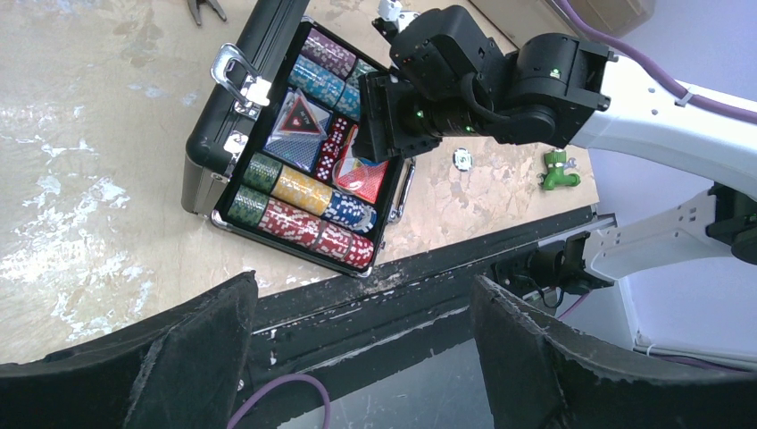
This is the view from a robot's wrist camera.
Input: To grasp the yellow disc, what opening width is needed? No need to be exact.
Output: Maybe 0.04 m.
Input: Sanity check: how long is the yellow disc really? No need to be exact.
Output: 0.06 m end to end.
Input: Estimate depth: the yellow disc. No need to be exact.
Output: I'd estimate 0.45 m.
